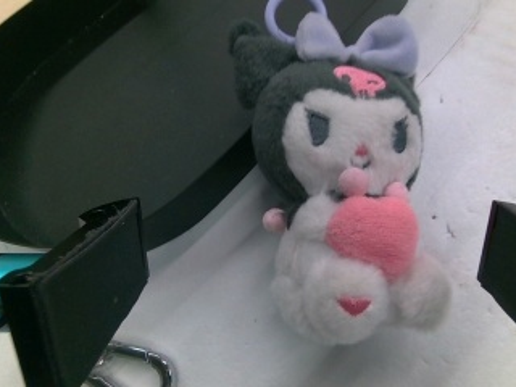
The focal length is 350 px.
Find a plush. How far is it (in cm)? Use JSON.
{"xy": [326, 91], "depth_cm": 11.7}
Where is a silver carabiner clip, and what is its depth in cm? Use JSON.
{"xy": [124, 350], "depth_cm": 14.6}
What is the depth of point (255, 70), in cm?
13.8
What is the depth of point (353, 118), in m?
0.12
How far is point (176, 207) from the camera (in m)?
0.14
